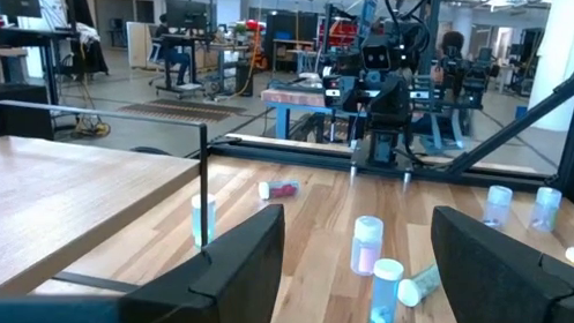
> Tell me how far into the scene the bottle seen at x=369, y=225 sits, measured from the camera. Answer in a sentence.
It's about 42.0 centimetres away.
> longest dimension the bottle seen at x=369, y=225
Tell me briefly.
6.8 centimetres or so.
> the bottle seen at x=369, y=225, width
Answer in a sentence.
It measures about 3.1 centimetres.
